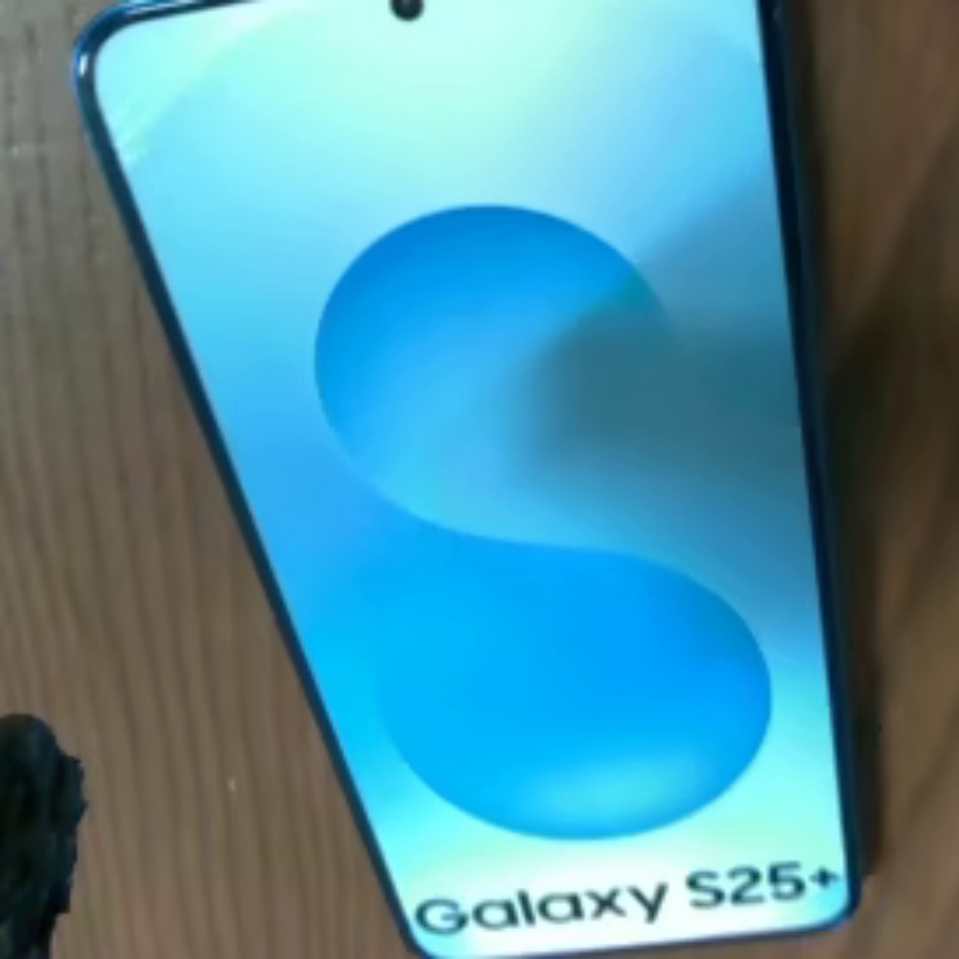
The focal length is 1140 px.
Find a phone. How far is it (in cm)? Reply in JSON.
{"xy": [449, 141], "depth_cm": 12.6}
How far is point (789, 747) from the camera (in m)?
0.169
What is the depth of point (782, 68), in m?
0.121
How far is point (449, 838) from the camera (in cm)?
17.8
